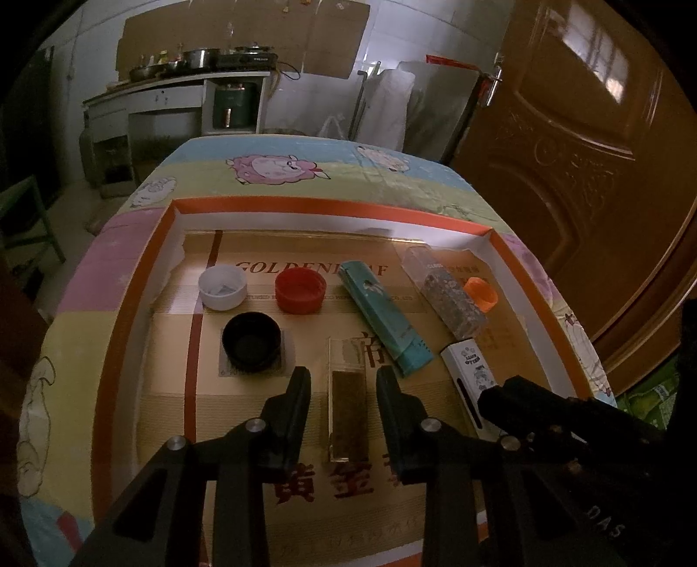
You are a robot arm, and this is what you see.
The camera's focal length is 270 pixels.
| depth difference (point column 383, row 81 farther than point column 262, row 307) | 78.0 cm. |
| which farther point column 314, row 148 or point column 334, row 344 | Point column 314, row 148. |
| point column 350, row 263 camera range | 17.5 cm. |
